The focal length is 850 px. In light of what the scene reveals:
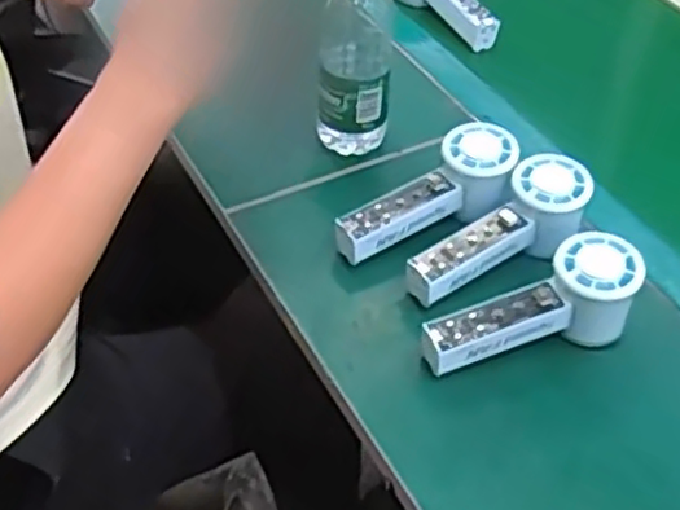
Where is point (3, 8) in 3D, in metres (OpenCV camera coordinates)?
(-0.576, -0.422, 1.447)

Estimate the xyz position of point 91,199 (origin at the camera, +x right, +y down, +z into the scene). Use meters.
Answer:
(-0.152, -0.034, 0.521)

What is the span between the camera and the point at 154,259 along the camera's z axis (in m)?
0.92

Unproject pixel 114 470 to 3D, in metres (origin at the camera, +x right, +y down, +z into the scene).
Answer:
(-0.182, 0.174, 0.695)

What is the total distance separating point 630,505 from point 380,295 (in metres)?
0.21

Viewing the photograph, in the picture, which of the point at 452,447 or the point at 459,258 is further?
the point at 459,258

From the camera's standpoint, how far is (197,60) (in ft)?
1.89

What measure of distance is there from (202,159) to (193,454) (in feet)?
0.87

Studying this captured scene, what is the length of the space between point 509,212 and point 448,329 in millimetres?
111

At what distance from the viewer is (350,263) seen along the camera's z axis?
63.2cm

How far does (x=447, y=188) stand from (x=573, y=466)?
0.716 ft

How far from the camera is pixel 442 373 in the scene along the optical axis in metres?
0.56

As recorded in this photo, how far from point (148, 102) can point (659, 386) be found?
0.39 m

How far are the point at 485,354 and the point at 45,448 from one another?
341 mm

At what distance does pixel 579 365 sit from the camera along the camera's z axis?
22.91 inches

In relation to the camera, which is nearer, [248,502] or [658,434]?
[658,434]

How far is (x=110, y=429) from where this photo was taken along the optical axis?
70.3 cm

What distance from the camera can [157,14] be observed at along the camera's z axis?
1.861 ft

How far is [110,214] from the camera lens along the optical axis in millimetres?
537

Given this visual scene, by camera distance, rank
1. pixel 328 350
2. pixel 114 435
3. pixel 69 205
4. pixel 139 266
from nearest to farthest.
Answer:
1. pixel 69 205
2. pixel 328 350
3. pixel 114 435
4. pixel 139 266

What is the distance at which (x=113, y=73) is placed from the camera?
1.808 feet

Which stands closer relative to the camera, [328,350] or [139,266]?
[328,350]

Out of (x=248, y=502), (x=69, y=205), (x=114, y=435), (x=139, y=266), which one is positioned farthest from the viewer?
(x=248, y=502)
